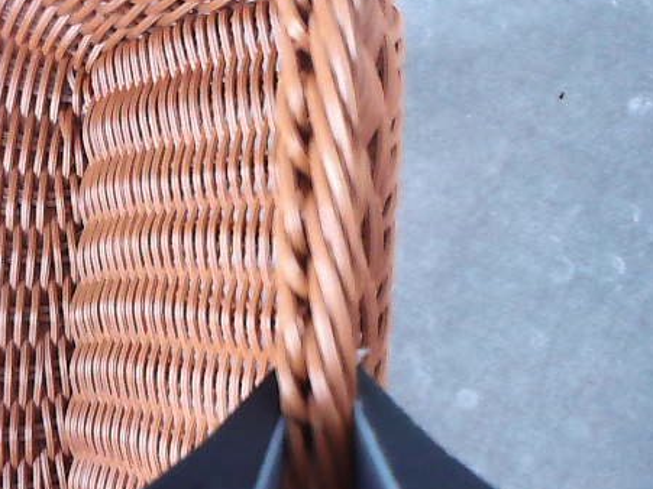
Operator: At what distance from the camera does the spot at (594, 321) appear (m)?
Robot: The camera is 0.333 meters from the spot at (594, 321).
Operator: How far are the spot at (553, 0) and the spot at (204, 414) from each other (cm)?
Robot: They're about 31.9 centimeters apart.
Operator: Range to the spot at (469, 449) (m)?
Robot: 0.332 meters, roughly.
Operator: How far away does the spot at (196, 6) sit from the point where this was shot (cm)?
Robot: The camera is 23.1 centimeters from the spot at (196, 6).
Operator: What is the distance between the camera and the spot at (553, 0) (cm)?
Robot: Looks like 38.6 centimeters.
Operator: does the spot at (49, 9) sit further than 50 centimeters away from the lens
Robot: no
